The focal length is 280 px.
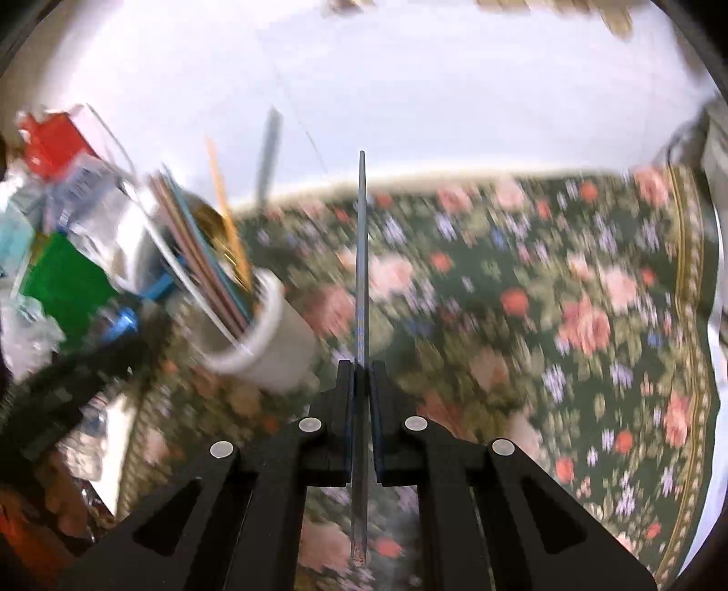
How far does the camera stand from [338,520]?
0.178m

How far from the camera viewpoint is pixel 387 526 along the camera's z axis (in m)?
0.165

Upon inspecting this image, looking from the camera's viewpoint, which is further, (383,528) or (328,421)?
(383,528)

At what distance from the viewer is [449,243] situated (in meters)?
0.287

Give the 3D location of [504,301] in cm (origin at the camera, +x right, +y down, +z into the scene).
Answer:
(13.8, 0.0, 23.5)

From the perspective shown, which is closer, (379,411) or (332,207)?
(379,411)

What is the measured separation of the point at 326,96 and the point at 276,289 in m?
0.220

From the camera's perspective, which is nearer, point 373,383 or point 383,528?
point 373,383

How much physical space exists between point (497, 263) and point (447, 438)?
0.234m

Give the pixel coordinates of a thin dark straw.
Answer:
(361,272)

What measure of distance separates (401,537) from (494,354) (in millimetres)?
169

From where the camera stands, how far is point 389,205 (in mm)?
340

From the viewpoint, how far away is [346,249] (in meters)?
0.329

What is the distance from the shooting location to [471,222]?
0.291m

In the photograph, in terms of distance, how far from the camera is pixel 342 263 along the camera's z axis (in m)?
0.319

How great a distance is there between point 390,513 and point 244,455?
6.73 inches

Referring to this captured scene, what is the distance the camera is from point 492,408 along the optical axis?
19.2 centimetres

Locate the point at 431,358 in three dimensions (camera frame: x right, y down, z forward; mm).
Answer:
(65, 49, 232)
